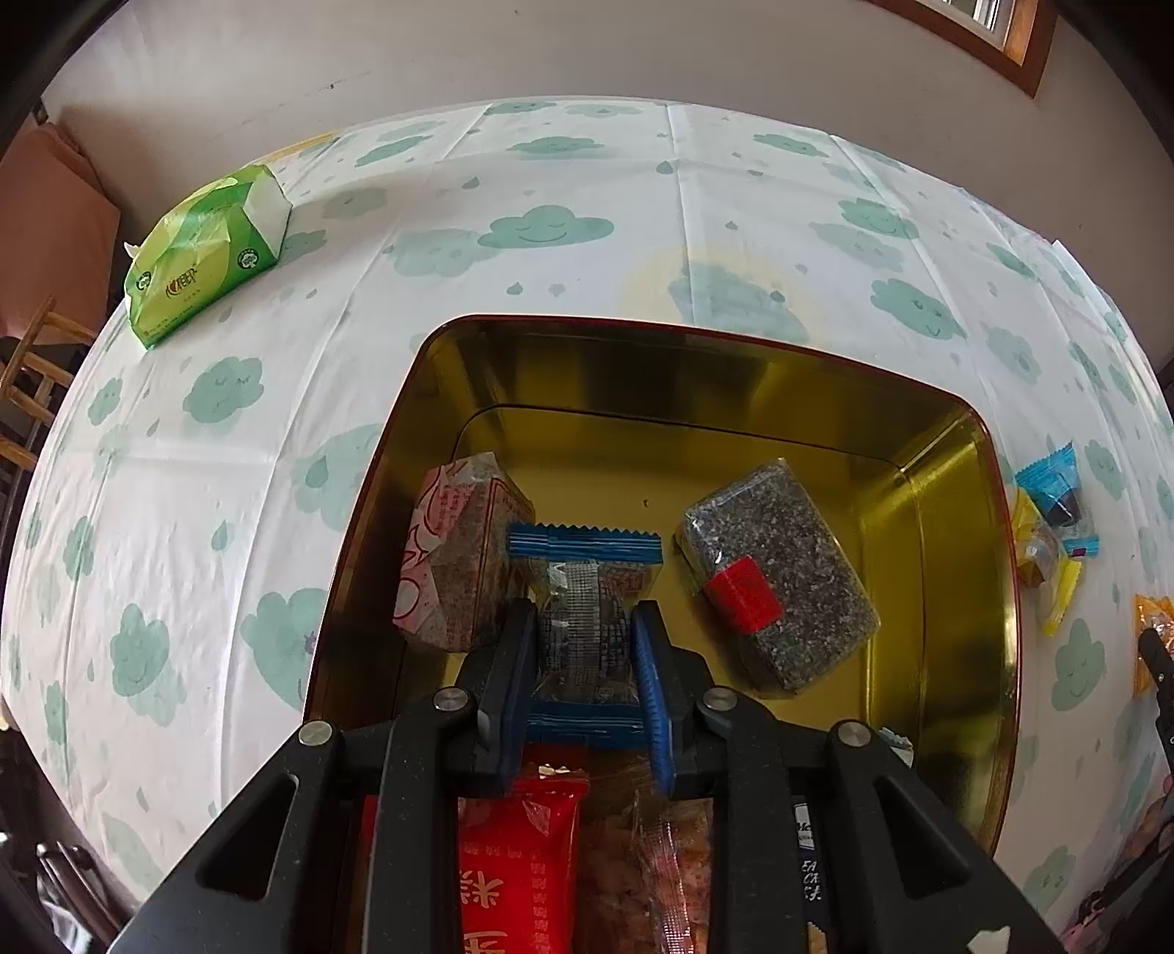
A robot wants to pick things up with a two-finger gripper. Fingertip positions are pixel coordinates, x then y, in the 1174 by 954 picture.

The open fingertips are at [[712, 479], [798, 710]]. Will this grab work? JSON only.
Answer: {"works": true}

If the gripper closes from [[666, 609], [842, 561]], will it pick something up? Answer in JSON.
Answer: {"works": true}

